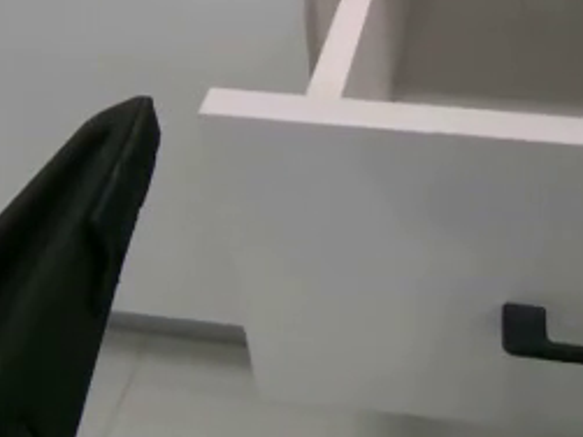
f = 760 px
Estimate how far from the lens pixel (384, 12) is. Approximately 49.6 cm
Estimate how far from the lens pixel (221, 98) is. Approximately 32.8 cm
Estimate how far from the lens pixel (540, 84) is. Approximately 58.8 cm
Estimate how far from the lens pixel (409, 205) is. Approximately 33.1 cm
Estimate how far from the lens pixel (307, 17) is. Approximately 50.0 cm
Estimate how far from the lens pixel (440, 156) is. Approximately 30.9 cm
